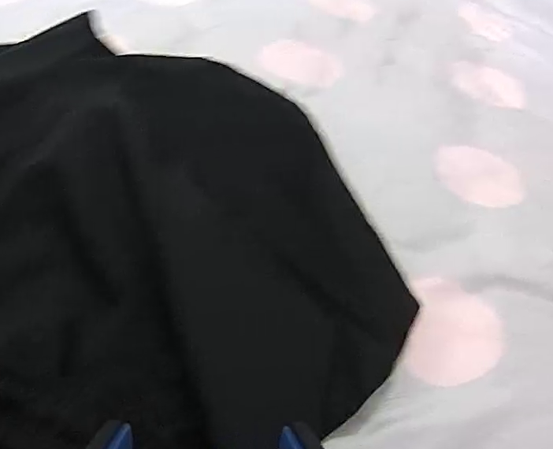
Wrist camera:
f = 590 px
### Camera-to-spot at pixel (402, 405) range in meters? Format: JSON
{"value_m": 0.272}

### I'm trying to tell which is farther from the camera, the spot at pixel (113, 21) or the spot at pixel (58, 246). Format: JSON
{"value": "spot at pixel (113, 21)"}

### How far is the spot at pixel (366, 3) from me, looking through this camera in meters? Format: JSON
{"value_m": 0.594}

### Is it the case that the spot at pixel (547, 198) lies farther from the camera than the spot at pixel (531, 110)? Format: JSON
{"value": false}

### How long would a straight line from the spot at pixel (366, 3) to the spot at pixel (531, 110) be in meters? Format: JSON
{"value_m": 0.212}

### the depth at the spot at pixel (483, 397) in meters? Format: JSON
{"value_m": 0.279}

